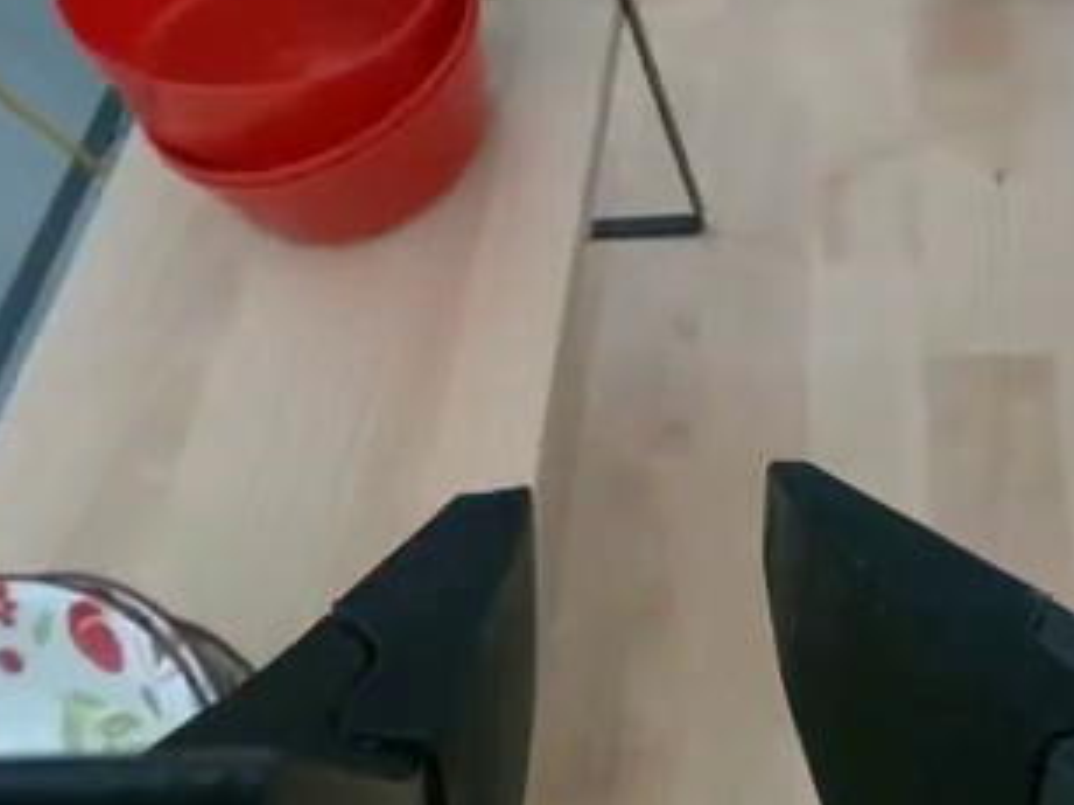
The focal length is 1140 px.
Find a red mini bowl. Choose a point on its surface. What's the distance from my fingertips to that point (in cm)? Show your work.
Where the fingertips would meet: at (636, 504), depth ≈ 11.0 cm
Red mini bowl: at (330, 201), depth ≈ 35.3 cm
Ahead = object depth − fingertip depth = 35.3 − 11.0 = 24.3 cm
Right of the fingertips ≈ -7.3 cm
Down from the fingertips ≈ -5.2 cm
Distance = √(ahead² + right² + down²) = √(24.3² + (-7.3)² + (-5.2)²) = 25.9 cm
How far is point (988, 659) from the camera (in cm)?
6.6
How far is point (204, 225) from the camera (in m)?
0.405
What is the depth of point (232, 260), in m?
0.392
